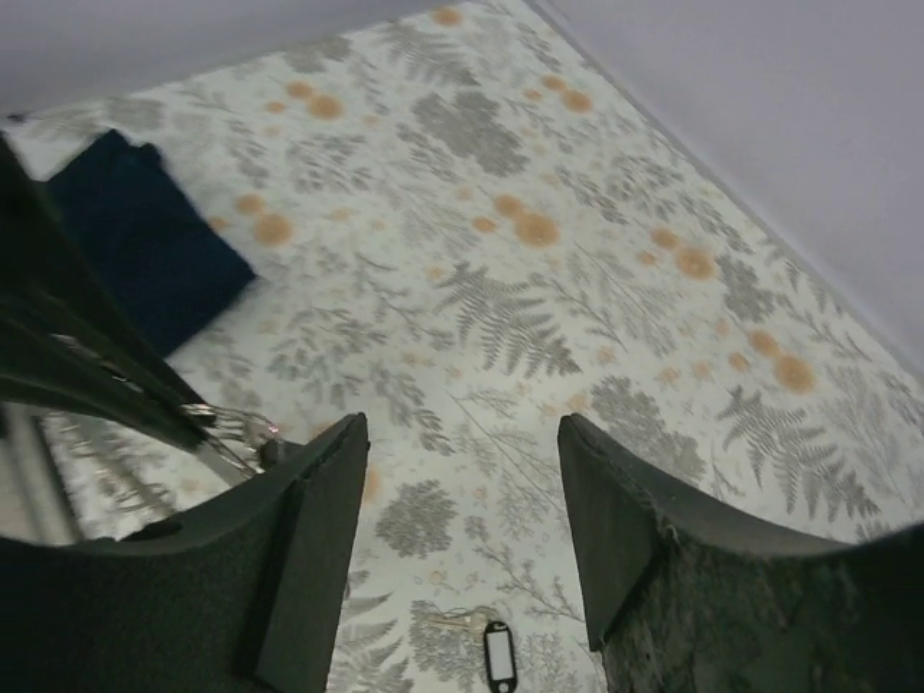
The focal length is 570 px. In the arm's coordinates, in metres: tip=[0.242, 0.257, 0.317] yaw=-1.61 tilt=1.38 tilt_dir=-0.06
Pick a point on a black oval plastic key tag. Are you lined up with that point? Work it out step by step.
Black oval plastic key tag: at (498, 638)
Spot straight below the gripper: (421, 577)
Error right in the image ≈ 0.057 m
Error up in the image ≈ -0.041 m
Image right, in the arm's axes = (cos(yaw), sin(yaw)) = (cos(-1.61), sin(-1.61)) = (-0.039, -0.999)
Image up, in the arm's axes = (-sin(yaw), cos(yaw)) = (0.999, -0.039)
Move = error right × image right + error up × image up = 0.057 × (-0.039, -0.999) + (-0.041) × (0.999, -0.039) = (-0.043, -0.055) m
New position = tip + move = (0.242, 0.257) + (-0.043, -0.055) = (0.199, 0.202) m
Distance to move = √((-0.043)² + (-0.055)²) = 0.070 m
Lined up (within 0.02 m)? 0.070 ≥ 0.02, so no
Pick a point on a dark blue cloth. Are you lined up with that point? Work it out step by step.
Dark blue cloth: at (171, 275)
Spot straight below the gripper: (421, 577)
Error right in the image ≈ -0.223 m
Error up in the image ≈ 0.232 m
Image right, in the arm's axes = (cos(yaw), sin(yaw)) = (cos(-1.61), sin(-1.61)) = (-0.039, -0.999)
Image up, in the arm's axes = (-sin(yaw), cos(yaw)) = (0.999, -0.039)
Move = error right × image right + error up × image up = -0.223 × (-0.039, -0.999) + 0.232 × (0.999, -0.039) = (0.240, 0.214) m
New position = tip + move = (0.242, 0.257) + (0.240, 0.214) = (0.482, 0.471) m
Distance to move = √(0.240² + 0.214²) = 0.322 m
Lined up (within 0.02 m)? 0.322 ≥ 0.02, so no
